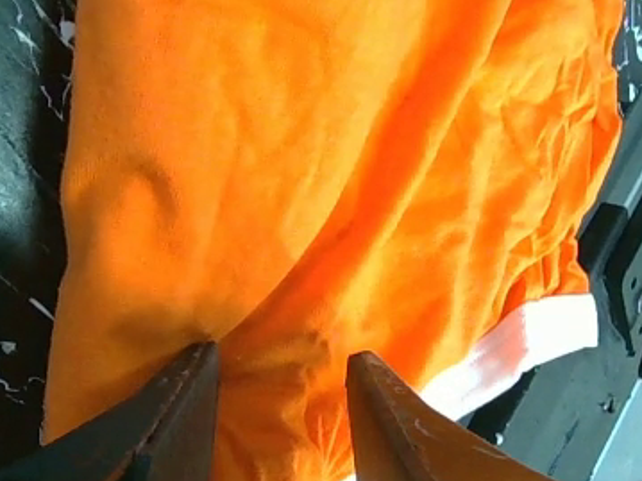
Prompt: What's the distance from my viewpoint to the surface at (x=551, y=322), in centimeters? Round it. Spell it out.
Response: twenty-two centimetres

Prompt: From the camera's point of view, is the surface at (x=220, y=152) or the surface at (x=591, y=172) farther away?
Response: the surface at (x=591, y=172)

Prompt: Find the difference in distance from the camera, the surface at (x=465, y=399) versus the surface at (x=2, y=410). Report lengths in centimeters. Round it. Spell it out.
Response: nine centimetres

